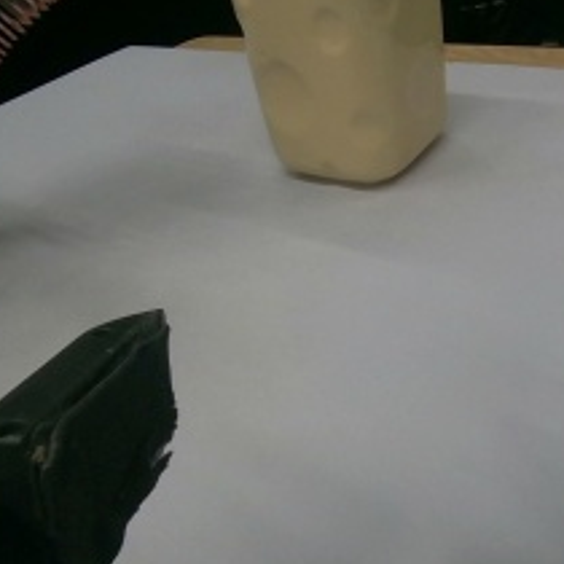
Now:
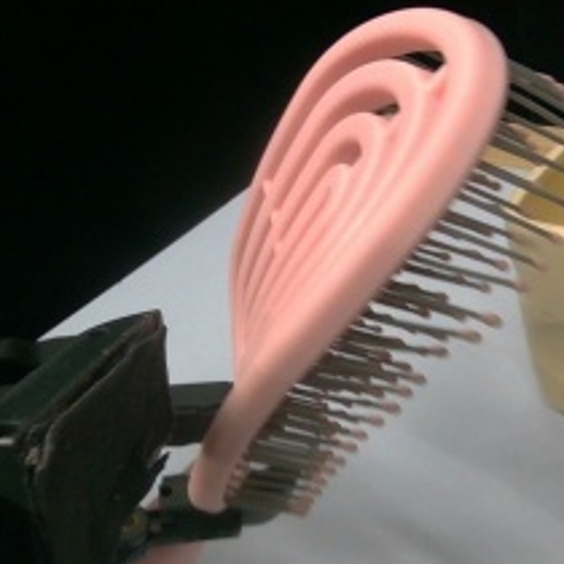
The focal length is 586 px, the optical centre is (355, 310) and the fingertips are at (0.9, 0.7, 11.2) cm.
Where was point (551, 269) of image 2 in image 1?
[258, 2]
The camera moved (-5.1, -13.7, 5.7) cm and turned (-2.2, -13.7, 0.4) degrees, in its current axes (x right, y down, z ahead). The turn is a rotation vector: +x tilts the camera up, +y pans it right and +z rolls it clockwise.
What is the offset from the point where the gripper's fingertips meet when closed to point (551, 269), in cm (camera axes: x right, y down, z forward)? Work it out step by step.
Same point in image 1: (258, 2)
Lens distortion: small
With the camera's turn undone = (258, 2) rotated by (2.2, 13.7, -0.4) degrees = (396, -23)
Disparity in y = -23 - 269 = -292 px
Pixels from centre = -23 - 310 = -333 px
Depth = (focal length × move down - pixels from centre × move ahead) / disparity = (586 × (-13.7) - (-333) × 5.7) / (-292) = (-8028.2 - (-1898.1)) / (-292) = -6130.1 / (-292) = 21.0 cm
Right of the camera = (x - centre x) × depth / focal length = (551 - 355) × 21.0 / 586 = 7.0 cm
Down from the camera = (y - centre y) × depth / focal length = (269 - 310) × 21.0 / 586 = -1.5 cm
Offset = (right, down, depth) - fingertips = (7.0, -1.5, 21.0) - (0.9, 0.7, 11.2) = (6.1, -2.2, 9.8) cm
Between the fingers? no
